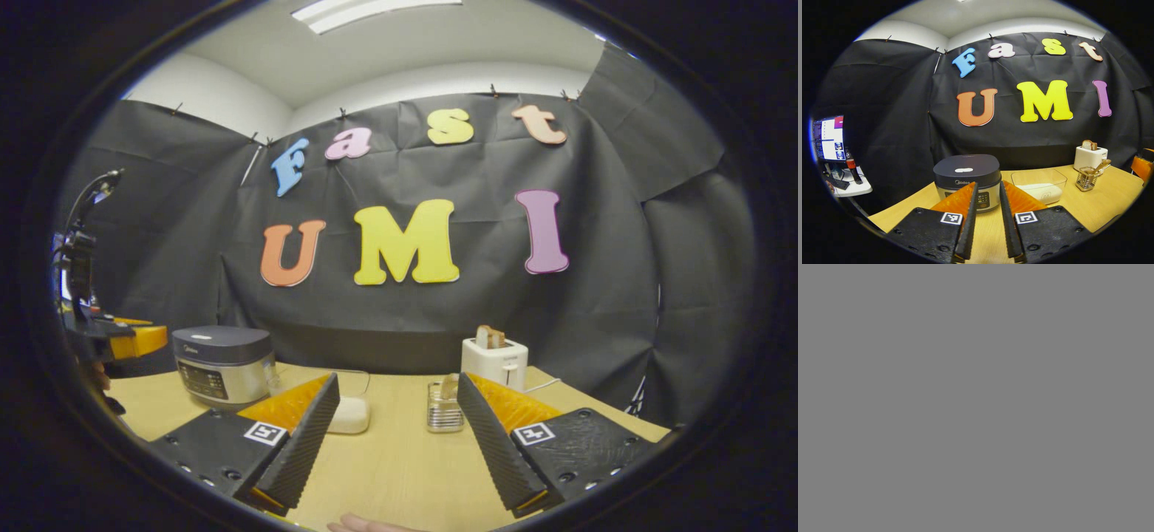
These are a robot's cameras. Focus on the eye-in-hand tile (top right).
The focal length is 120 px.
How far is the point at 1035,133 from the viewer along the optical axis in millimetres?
637

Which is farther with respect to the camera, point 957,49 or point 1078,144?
point 957,49

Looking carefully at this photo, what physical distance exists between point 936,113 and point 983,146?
47.8cm

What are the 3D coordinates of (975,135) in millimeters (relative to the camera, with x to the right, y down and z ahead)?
(-16, 29, 773)

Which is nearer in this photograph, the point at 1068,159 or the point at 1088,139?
the point at 1088,139

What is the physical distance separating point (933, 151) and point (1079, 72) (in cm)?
129.9

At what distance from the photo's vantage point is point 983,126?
0.76 metres

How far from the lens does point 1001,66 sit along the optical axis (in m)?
0.70

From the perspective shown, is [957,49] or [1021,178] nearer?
[1021,178]

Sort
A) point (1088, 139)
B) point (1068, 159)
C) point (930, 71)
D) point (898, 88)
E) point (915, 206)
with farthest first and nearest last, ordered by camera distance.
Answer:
1. point (930, 71)
2. point (898, 88)
3. point (1068, 159)
4. point (1088, 139)
5. point (915, 206)

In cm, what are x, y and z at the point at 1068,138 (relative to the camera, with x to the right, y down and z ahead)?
(54.2, 4.3, 54.2)

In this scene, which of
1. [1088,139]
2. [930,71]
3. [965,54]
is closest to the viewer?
[1088,139]

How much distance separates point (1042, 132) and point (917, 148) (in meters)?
0.90

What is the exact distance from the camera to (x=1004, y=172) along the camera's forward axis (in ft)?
2.20

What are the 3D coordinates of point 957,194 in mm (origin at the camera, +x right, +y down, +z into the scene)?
(-24, 77, 109)

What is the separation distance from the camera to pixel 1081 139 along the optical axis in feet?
1.64

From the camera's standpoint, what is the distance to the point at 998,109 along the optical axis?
725 mm

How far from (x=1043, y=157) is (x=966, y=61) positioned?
3.387ft

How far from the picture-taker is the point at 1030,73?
1.989 ft

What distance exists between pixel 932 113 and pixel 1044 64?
948mm

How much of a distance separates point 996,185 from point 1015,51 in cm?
95.9

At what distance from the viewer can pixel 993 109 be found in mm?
735

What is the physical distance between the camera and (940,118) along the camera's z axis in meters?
0.86
